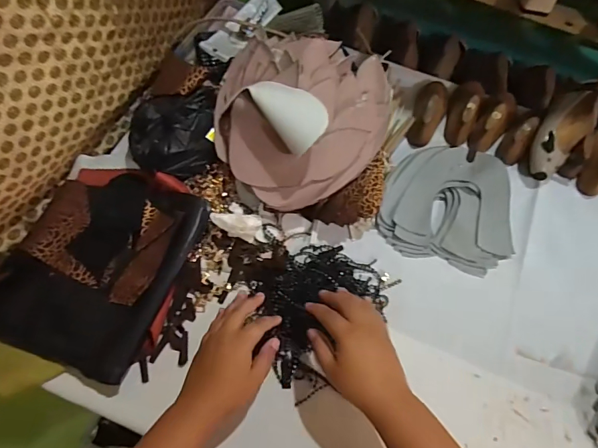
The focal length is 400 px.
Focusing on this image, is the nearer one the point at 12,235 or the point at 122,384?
the point at 122,384

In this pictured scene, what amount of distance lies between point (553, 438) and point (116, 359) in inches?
20.31

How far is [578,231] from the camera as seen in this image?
61.6cm

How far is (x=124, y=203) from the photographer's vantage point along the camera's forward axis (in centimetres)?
55.1

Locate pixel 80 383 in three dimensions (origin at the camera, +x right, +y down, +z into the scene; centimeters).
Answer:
(-25.0, 18.2, 45.7)

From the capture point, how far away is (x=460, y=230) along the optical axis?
1.886 ft

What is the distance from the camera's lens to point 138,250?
1.686 feet

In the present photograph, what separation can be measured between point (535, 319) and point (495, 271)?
0.078 m

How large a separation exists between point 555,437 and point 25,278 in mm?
665

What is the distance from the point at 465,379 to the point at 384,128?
0.334 m

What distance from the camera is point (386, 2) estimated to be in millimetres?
1112

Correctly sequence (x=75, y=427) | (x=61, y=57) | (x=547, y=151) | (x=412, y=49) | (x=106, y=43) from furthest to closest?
1. (x=75, y=427)
2. (x=412, y=49)
3. (x=547, y=151)
4. (x=106, y=43)
5. (x=61, y=57)

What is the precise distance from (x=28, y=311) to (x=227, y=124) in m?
0.334

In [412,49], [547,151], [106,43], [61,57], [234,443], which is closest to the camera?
[234,443]

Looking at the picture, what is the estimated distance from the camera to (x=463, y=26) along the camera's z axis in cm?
105.2

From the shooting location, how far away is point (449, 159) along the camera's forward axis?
621 millimetres

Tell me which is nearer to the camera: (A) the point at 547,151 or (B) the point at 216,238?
(B) the point at 216,238

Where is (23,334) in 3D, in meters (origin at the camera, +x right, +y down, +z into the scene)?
(-0.325, 0.131, 0.473)

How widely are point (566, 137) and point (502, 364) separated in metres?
0.351

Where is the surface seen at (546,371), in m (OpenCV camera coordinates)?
(0.311, 0.186, 0.505)

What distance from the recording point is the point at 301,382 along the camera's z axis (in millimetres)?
476

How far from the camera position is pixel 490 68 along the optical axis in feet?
2.636

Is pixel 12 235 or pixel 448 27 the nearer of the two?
pixel 12 235
